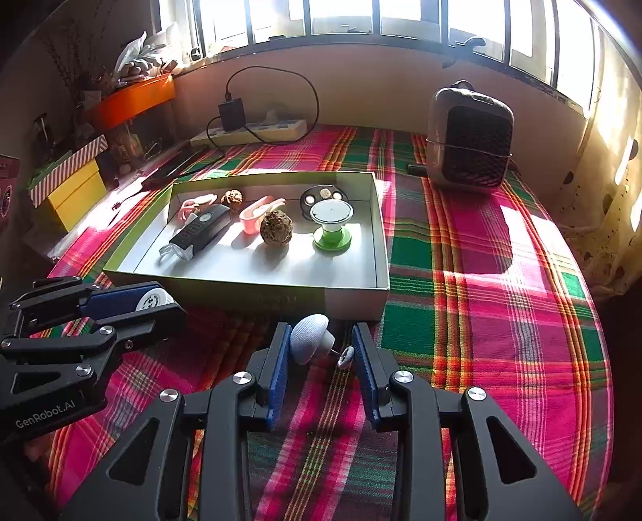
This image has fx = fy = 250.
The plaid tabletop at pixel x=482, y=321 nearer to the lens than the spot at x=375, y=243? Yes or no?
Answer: yes
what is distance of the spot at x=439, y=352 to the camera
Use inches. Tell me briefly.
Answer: About 5.6 inches from the camera.
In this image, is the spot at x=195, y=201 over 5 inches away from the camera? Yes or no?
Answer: yes
